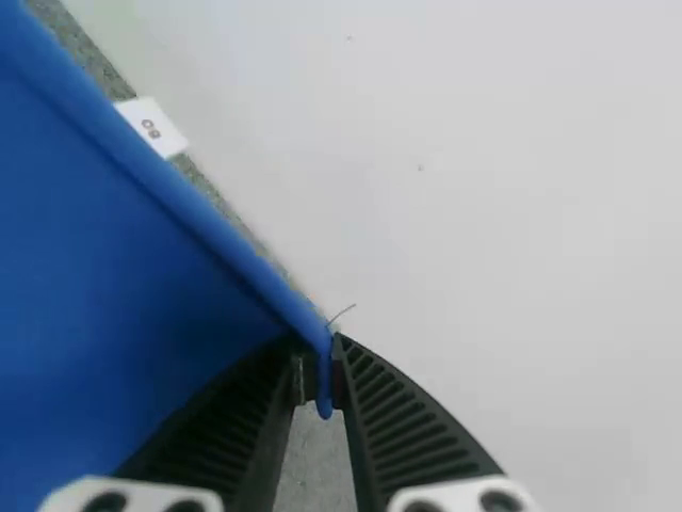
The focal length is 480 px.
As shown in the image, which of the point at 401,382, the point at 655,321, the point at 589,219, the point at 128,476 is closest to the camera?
the point at 128,476

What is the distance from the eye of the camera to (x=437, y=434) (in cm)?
9.0

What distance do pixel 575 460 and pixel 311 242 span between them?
0.945ft

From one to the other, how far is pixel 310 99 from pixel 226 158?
74 mm

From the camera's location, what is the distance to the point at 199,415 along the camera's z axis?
0.093 metres

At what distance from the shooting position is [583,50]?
0.795 ft

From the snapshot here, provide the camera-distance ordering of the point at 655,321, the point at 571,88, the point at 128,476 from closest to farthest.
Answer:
the point at 128,476 → the point at 571,88 → the point at 655,321

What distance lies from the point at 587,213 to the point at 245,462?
25.5cm

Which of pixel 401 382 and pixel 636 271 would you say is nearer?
pixel 401 382

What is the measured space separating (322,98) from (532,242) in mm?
153

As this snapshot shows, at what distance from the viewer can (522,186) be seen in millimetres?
278

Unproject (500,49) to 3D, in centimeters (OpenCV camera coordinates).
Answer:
(7.7, -10.7, 24.9)

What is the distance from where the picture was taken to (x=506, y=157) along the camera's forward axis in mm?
271

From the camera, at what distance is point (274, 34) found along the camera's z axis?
0.263 metres

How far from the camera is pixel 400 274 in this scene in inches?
13.29

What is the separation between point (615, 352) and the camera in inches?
12.88

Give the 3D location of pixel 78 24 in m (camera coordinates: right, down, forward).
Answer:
(-0.154, -0.131, 0.270)

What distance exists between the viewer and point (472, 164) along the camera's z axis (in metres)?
0.278

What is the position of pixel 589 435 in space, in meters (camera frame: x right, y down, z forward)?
(0.188, 0.141, 0.381)

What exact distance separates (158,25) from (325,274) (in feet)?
0.622

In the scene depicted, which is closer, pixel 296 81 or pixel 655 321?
pixel 296 81

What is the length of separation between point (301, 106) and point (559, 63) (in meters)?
0.141
